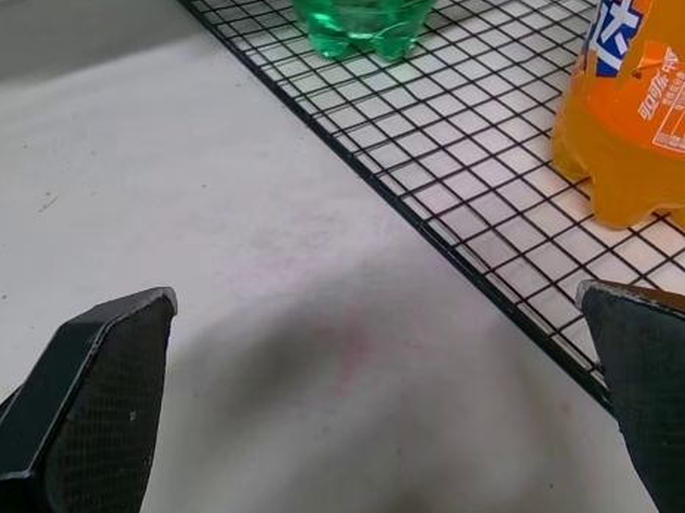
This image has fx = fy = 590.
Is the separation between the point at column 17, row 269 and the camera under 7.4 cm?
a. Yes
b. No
b.
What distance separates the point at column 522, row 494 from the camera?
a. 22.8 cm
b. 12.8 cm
b.
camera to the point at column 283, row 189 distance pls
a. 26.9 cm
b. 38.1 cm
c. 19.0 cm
c.
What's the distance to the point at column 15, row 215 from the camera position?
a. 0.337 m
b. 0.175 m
b.
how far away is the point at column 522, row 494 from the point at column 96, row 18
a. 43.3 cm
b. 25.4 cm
b.
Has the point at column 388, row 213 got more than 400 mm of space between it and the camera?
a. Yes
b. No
b.
